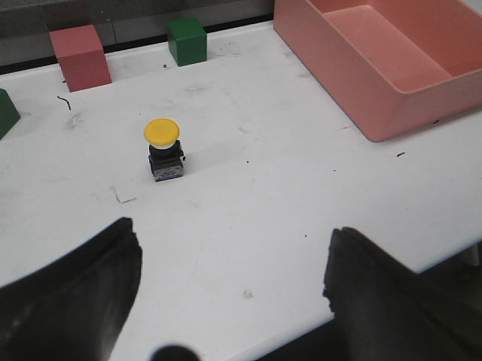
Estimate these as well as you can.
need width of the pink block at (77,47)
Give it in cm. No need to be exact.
Around 6cm.
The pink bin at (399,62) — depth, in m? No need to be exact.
Around 0.63m.
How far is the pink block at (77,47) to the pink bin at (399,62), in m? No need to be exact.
Around 0.50m.
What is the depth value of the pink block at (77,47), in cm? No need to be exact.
Around 49cm.
